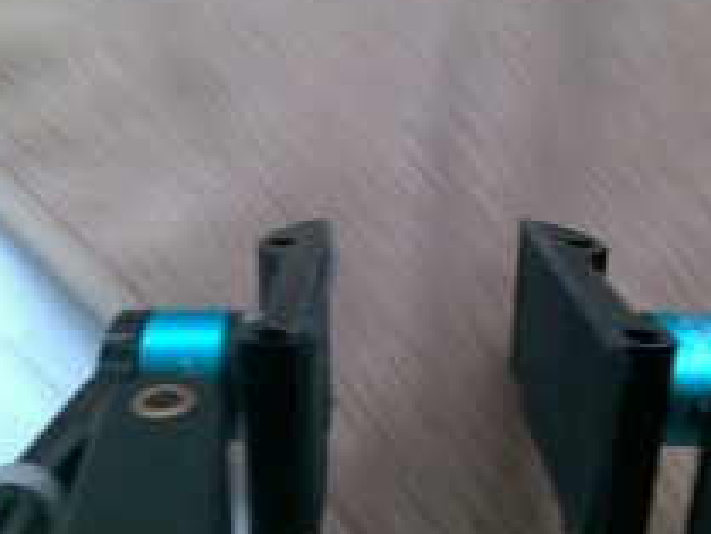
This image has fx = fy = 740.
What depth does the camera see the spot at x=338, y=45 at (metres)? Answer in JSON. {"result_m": 0.17}
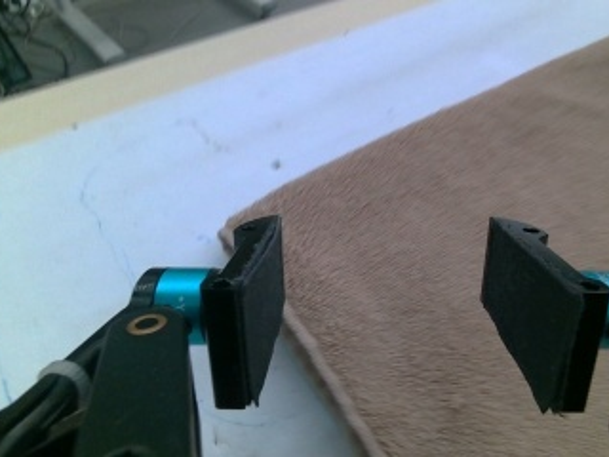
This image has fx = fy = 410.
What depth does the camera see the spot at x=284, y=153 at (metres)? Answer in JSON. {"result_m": 0.24}
